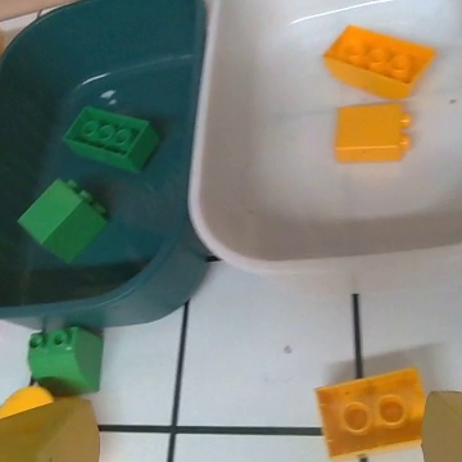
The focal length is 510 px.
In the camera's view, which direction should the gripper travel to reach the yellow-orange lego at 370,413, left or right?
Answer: right
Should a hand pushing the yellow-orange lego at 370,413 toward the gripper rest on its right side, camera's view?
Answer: yes
